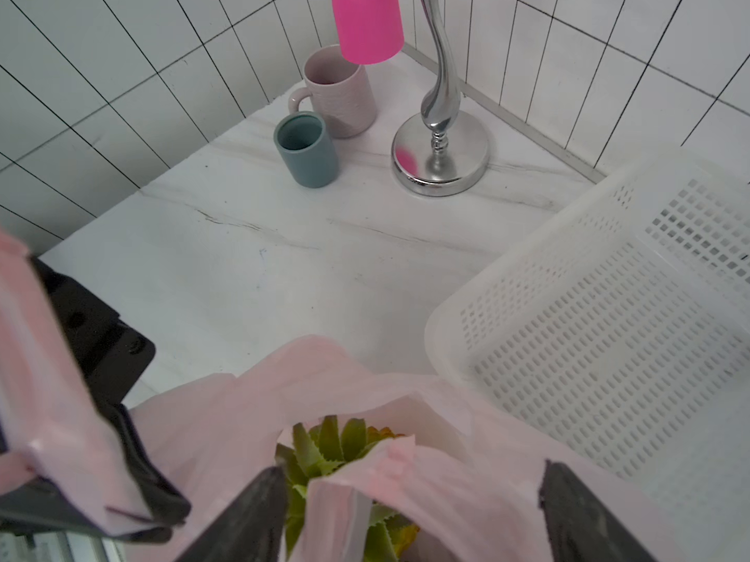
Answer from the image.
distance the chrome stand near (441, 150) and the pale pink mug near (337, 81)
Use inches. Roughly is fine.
approx. 8 inches
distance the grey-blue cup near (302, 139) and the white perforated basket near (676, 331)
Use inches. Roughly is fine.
approx. 21 inches
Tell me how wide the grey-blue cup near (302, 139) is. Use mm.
approx. 71 millimetres
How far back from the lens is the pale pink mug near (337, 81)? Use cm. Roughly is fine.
approx. 54 centimetres
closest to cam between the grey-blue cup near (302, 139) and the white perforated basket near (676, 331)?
the white perforated basket
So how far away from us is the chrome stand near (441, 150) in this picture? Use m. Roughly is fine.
approx. 0.51 metres
